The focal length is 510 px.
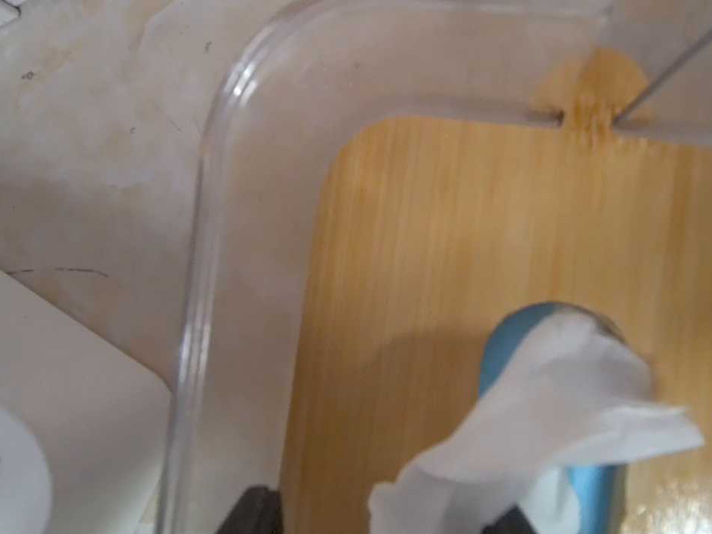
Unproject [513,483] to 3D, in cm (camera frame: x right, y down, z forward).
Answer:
(2.5, 3.2, 8.3)

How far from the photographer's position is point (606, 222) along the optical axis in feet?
0.32

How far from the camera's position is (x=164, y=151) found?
0.621 ft

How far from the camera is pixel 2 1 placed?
0.634 feet

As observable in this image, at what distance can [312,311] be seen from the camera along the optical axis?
10.8 centimetres

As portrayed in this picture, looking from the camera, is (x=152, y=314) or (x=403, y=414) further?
(x=152, y=314)

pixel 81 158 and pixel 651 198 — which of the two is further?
pixel 81 158

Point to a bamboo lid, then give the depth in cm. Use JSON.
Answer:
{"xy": [458, 222], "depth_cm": 10.4}

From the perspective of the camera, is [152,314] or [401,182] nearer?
[401,182]

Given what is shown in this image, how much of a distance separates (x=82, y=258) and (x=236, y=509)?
0.14m

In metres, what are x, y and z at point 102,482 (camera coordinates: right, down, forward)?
(-0.069, 0.055, 0.145)

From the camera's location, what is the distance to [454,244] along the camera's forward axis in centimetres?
10.4

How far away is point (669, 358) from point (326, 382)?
6.7 centimetres

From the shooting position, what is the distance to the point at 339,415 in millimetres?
107

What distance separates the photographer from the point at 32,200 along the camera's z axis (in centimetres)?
20.1

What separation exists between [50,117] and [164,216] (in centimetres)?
6.2

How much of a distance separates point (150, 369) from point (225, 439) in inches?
1.47

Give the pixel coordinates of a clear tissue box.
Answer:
(201, 253)
